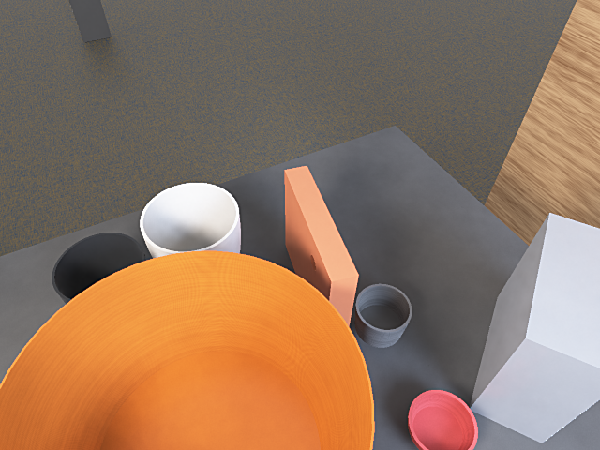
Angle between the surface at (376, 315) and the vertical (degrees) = 90°
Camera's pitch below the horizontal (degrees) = 48°
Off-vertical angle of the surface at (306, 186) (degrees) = 90°
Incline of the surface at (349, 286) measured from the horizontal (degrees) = 90°
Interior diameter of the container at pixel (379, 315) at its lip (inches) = 2 inches
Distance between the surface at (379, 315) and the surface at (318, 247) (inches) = 5 inches
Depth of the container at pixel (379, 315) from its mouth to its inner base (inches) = 1 inch
